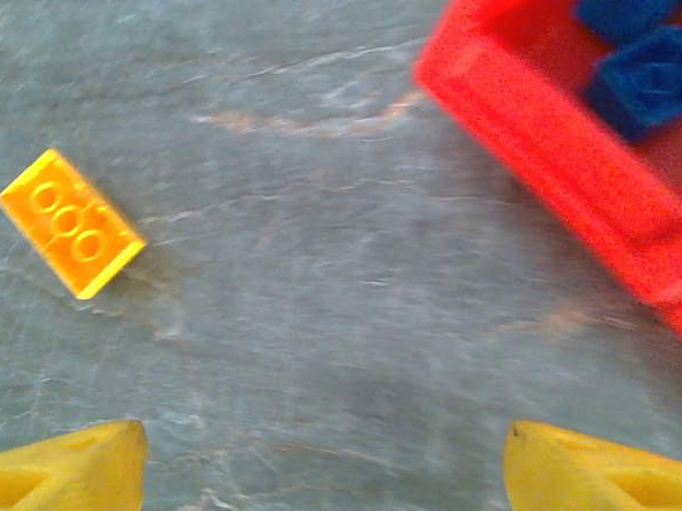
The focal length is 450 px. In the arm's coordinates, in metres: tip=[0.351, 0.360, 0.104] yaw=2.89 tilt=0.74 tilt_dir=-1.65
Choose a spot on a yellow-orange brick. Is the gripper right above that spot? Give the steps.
Yellow-orange brick: at (69, 223)
Spot straight below the gripper: (359, 423)
Gap right in the image: about -0.118 m
Gap up in the image: about 0.080 m
Image right, in the arm's axes = (cos(yaw), sin(yaw)) = (cos(2.89), sin(2.89)) = (-0.969, 0.249)
Image up, in the arm's axes = (-sin(yaw), cos(yaw)) = (-0.249, -0.969)
Move = gap right * image right + gap up * image up = -0.118 * (-0.969, 0.249) + 0.080 * (-0.249, -0.969) = (0.094, -0.107) m
New position = tip + move = (0.351, 0.360) + (0.094, -0.107) = (0.445, 0.253) m
Length of the move = sqrt(0.094^2 + (-0.107)^2) = 0.142 m
Lined up (within 0.02 m)? 0.142 >= 0.02, so no
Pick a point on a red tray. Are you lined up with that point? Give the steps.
Red tray: at (529, 117)
Spot straight below the gripper: (359, 423)
Gap right in the image: about 0.063 m
Gap up in the image: about 0.100 m
Image right, in the arm's axes = (cos(yaw), sin(yaw)) = (cos(2.89), sin(2.89)) = (-0.969, 0.249)
Image up, in the arm's axes = (-sin(yaw), cos(yaw)) = (-0.249, -0.969)
Move = gap right * image right + gap up * image up = 0.063 * (-0.969, 0.249) + 0.100 * (-0.249, -0.969) = (-0.086, -0.081) m
New position = tip + move = (0.351, 0.360) + (-0.086, -0.081) = (0.265, 0.279) m
Length of the move = sqrt((-0.086)^2 + (-0.081)^2) = 0.118 m
Lined up (within 0.02 m)? 0.118 >= 0.02, so no
